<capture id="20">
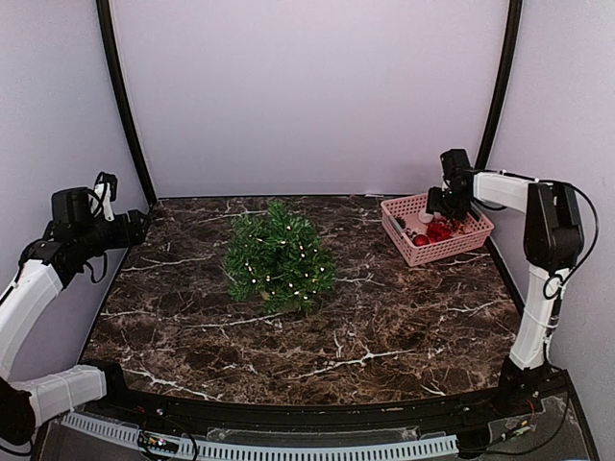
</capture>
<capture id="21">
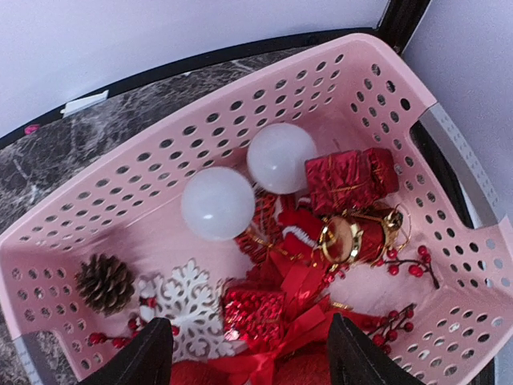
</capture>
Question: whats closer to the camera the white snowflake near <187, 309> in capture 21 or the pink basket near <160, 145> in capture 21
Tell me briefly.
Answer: The pink basket.

